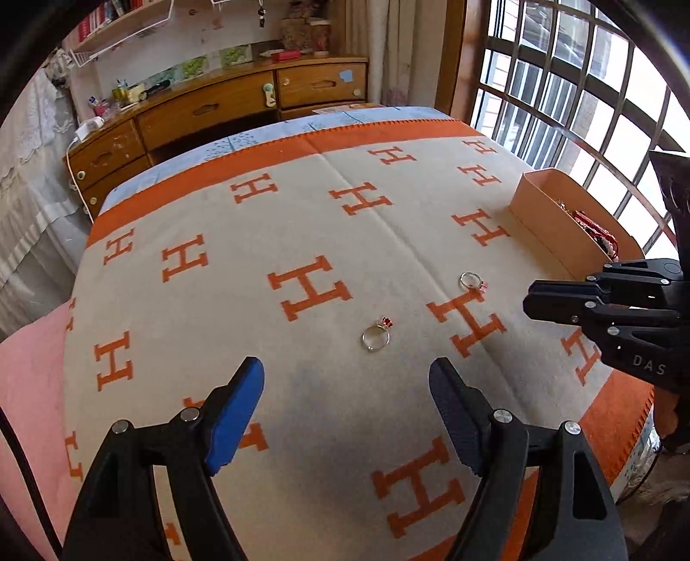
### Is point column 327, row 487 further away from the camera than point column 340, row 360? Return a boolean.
false

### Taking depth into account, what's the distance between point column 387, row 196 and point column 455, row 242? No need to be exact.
approx. 82 mm

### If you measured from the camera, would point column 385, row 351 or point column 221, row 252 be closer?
point column 385, row 351

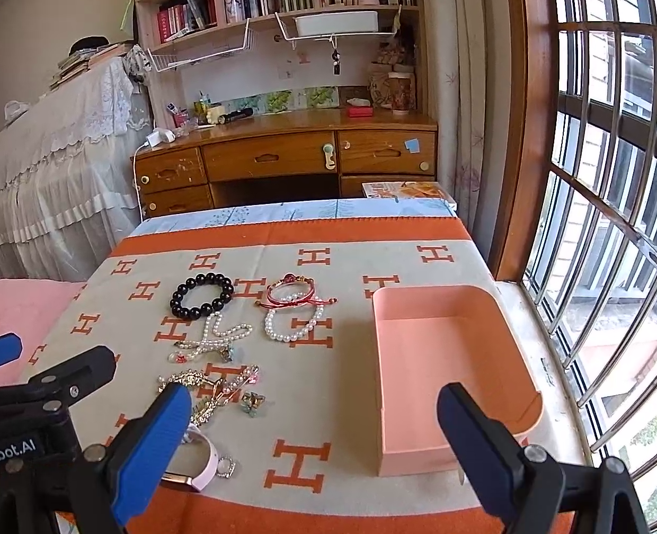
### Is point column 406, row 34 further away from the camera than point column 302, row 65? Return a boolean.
false

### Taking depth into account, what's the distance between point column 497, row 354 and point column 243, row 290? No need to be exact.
approx. 314 mm

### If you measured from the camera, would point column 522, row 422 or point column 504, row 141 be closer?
point column 522, row 422

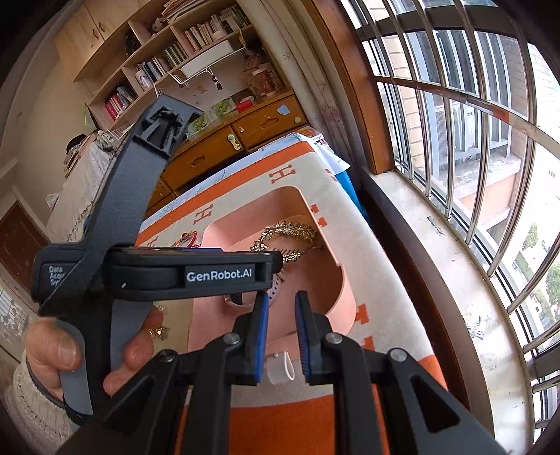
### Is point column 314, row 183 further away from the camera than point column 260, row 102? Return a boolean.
false

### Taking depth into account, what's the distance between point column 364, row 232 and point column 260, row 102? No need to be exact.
approx. 957 mm

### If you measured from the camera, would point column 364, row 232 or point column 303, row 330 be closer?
point column 303, row 330

